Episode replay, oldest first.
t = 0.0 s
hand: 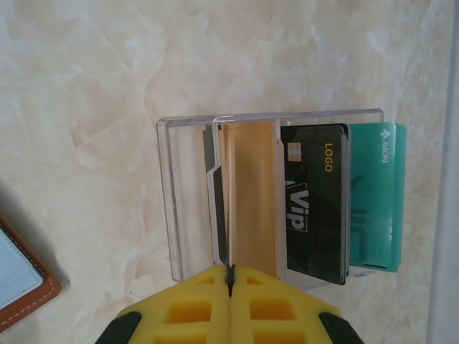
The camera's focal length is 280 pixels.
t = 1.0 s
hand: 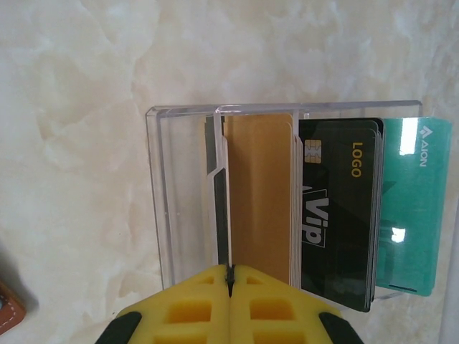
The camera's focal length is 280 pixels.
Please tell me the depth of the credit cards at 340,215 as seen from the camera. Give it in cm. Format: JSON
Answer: {"estimate_cm": 13.0}
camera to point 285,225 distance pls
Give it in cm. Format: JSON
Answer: {"estimate_cm": 11.8}
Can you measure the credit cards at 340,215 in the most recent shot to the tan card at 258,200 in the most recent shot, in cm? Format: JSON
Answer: {"estimate_cm": 4.0}
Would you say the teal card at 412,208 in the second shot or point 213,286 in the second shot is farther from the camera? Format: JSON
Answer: {"estimate": "teal card at 412,208 in the second shot"}
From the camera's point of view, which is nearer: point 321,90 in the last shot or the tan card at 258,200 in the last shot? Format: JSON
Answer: {"estimate": "tan card at 258,200 in the last shot"}
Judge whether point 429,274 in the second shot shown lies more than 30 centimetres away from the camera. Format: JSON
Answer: {"estimate": false}
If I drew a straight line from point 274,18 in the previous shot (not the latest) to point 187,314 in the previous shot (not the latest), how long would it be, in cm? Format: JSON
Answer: {"estimate_cm": 19.5}
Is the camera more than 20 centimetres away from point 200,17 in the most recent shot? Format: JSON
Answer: {"estimate": false}
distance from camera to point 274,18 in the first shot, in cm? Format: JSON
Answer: {"estimate_cm": 19.5}
